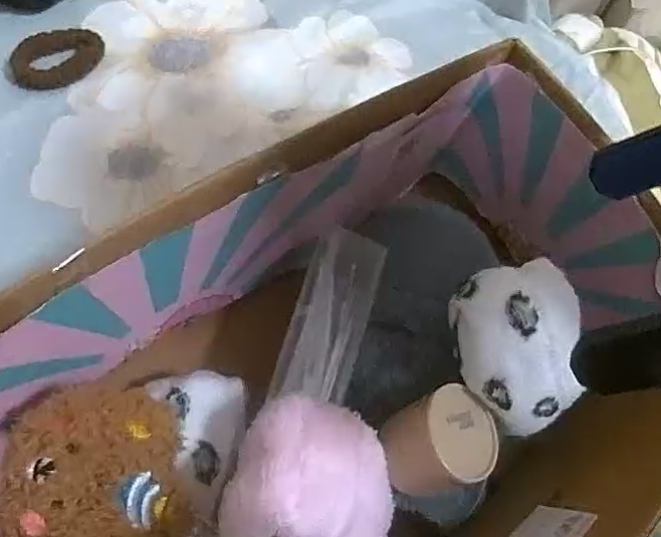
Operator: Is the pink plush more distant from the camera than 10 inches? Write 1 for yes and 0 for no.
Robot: 0
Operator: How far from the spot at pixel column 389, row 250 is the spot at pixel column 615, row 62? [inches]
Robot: 23.8
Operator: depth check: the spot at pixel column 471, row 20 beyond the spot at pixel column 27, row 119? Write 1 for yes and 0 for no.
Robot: 1
